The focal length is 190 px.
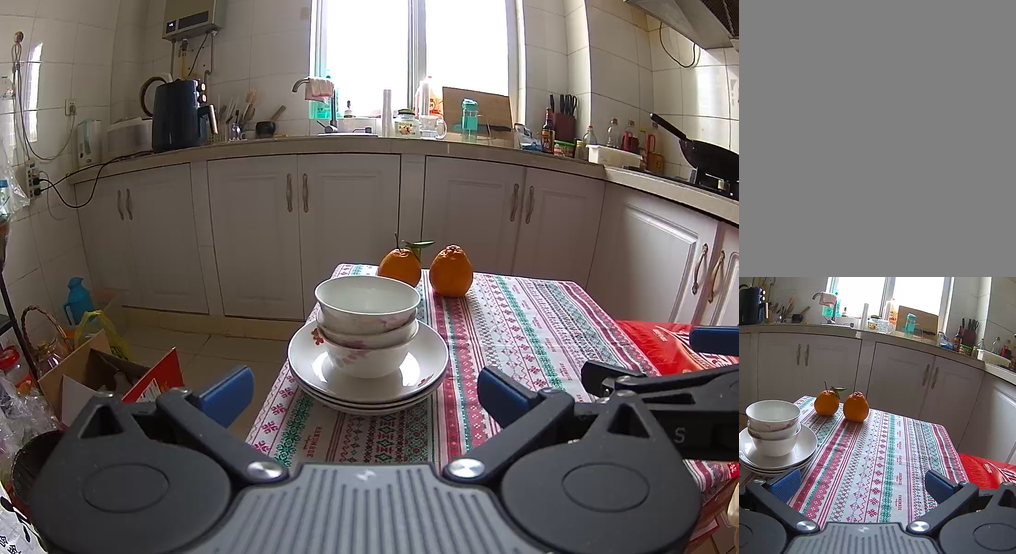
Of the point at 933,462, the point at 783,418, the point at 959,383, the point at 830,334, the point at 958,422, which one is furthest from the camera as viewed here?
the point at 958,422

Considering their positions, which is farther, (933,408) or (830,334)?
(933,408)

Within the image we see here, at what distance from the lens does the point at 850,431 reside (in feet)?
1.774

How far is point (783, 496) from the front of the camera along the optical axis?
0.325ft

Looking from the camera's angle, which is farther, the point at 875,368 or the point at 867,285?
the point at 867,285

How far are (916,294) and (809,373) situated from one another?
3.857ft

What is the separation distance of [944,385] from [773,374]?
1170 mm

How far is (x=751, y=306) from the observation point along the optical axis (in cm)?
101.4

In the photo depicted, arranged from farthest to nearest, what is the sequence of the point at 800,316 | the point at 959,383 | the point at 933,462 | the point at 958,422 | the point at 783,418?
1. the point at 800,316
2. the point at 958,422
3. the point at 959,383
4. the point at 933,462
5. the point at 783,418

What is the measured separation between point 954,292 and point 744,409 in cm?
205.3

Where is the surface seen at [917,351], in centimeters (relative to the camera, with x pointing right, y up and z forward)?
(24.7, 39.4, 112.2)

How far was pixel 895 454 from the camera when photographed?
481 mm

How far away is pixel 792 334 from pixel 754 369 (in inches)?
15.85

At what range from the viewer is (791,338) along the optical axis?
1097mm

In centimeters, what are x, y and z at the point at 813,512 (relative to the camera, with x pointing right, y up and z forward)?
(-10.2, -15.8, 27.3)

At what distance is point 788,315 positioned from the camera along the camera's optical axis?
143.0cm

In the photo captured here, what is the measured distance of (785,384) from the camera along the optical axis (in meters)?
1.226

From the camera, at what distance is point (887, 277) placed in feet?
4.608

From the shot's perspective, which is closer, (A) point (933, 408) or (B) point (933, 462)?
(B) point (933, 462)

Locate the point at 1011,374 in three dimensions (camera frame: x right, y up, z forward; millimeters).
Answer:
(682, 212, 791)

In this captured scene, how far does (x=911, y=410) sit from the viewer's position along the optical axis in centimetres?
128.1

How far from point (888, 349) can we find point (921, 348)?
203 mm

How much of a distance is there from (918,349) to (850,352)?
0.411 meters
